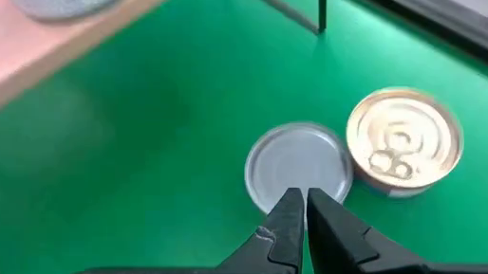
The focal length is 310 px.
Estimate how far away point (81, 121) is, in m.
0.337
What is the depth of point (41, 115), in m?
0.348
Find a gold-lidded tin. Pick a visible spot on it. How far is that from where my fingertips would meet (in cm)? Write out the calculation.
Where the fingertips would meet: at (310, 204), depth ≈ 10.9 cm
Gold-lidded tin: at (405, 136), depth ≈ 24.3 cm
Ahead = object depth - fingertip depth = 24.3 - 10.9 = 13.4 cm
Right of the fingertips ≈ 8.8 cm
Down from the fingertips ≈ -3.1 cm
Distance = sqrt(ahead^2 + right^2 + down^2) = sqrt(13.4^2 + 8.8^2 + (-3.1)^2) = 16.3 cm
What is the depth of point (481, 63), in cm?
31.4
